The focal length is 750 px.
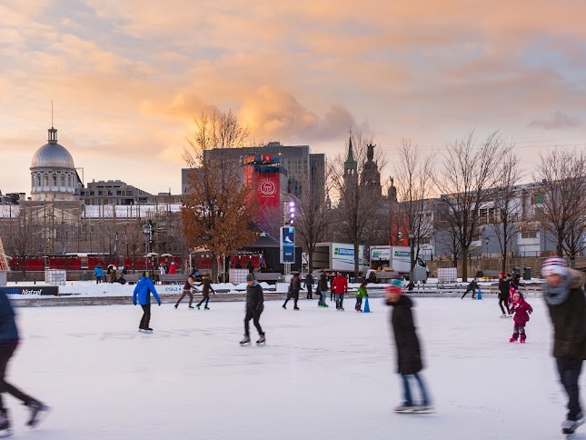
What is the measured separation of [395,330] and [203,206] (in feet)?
126

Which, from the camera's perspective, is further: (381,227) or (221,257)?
(381,227)

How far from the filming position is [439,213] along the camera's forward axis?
60368 mm

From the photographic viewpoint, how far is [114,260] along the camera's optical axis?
67917mm

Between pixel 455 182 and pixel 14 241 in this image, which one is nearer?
pixel 455 182

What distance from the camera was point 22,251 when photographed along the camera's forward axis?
72.7 meters

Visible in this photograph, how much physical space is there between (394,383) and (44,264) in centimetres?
5903

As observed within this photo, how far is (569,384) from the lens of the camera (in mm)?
6869

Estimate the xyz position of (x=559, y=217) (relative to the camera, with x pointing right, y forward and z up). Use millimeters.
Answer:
(17595, 49671, 147)

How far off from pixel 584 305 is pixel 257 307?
9480mm

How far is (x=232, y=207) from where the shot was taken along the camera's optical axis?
4516 cm

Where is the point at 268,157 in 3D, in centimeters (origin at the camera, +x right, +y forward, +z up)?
(-220, 6736, 558)

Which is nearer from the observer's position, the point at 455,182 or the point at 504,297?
the point at 504,297

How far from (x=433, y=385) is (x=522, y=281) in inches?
1683

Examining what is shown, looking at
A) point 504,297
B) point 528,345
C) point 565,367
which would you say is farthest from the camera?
point 504,297

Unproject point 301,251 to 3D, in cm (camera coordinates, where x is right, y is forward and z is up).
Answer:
(57, 5222, -219)

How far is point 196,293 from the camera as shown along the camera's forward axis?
3457cm

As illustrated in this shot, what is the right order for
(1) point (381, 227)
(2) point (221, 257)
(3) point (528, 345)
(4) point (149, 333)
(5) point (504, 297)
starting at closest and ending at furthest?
(3) point (528, 345)
(4) point (149, 333)
(5) point (504, 297)
(2) point (221, 257)
(1) point (381, 227)

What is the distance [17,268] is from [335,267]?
30.7 metres

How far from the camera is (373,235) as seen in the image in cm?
7365

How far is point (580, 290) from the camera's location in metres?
6.83

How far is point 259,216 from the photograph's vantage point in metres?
60.2

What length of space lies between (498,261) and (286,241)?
111 feet
